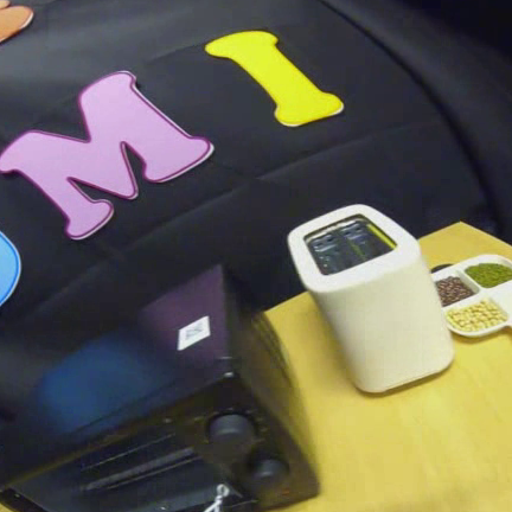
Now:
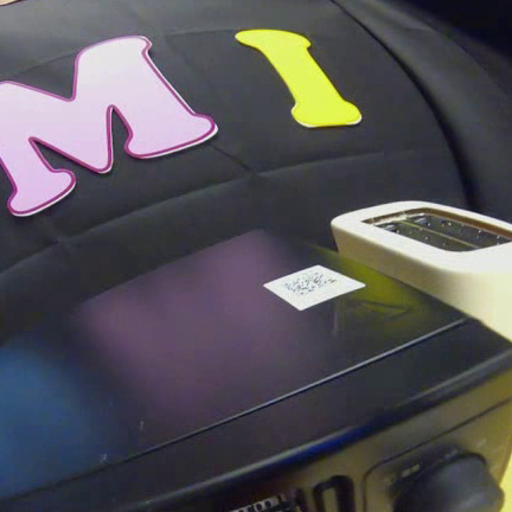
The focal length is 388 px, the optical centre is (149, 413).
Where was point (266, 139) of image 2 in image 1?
[257, 145]
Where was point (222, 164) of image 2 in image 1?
[224, 175]
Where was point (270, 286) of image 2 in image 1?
[181, 331]
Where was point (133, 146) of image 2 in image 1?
[149, 173]
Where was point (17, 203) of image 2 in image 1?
[72, 229]
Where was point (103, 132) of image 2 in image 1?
[123, 165]
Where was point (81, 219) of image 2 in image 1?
[124, 234]
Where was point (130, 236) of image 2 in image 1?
[166, 245]
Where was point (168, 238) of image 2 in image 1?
[195, 243]
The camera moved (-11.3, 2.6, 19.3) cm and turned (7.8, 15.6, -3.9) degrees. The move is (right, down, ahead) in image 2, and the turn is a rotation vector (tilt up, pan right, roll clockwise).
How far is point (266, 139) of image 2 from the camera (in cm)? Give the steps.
Same point in image 1: (257, 145)
Lens distortion: too large to triangulate
Depth: about 44.8 cm
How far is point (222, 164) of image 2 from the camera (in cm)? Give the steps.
Same point in image 1: (224, 175)
Lens distortion: too large to triangulate
Depth: about 47.6 cm
